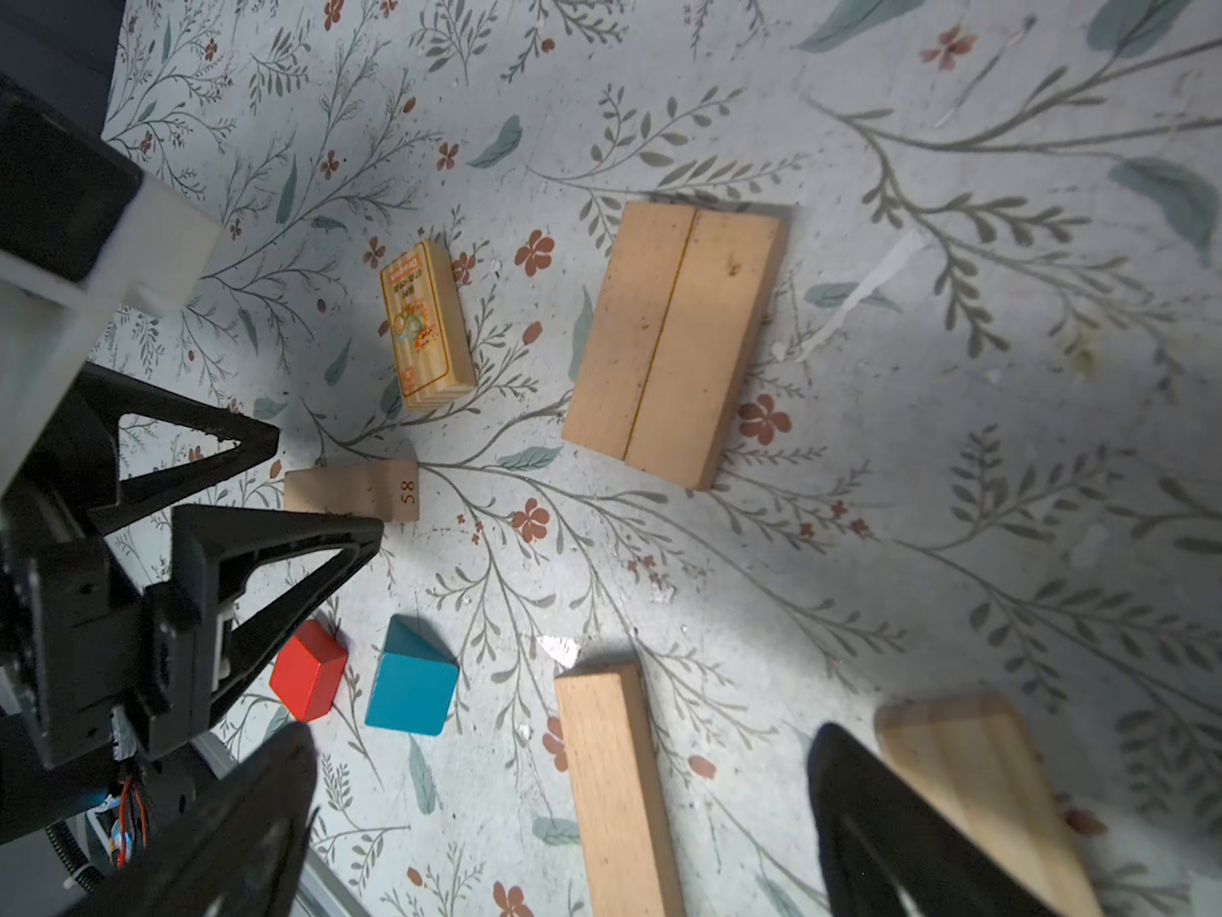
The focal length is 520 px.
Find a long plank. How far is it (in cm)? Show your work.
Position in the image: (619, 797)
Edge pixels: (574, 799), (660, 784)
Apparent size = sqrt((660 - 574)^2 + (799 - 784)^2) = 87 px
True size ≈ 2.8 cm
Distance = focal length * true size / apparent size = 520 * 2.8 / 87 = 16.7 cm
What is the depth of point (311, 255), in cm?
27.2
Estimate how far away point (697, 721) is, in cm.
16.1
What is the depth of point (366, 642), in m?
0.235
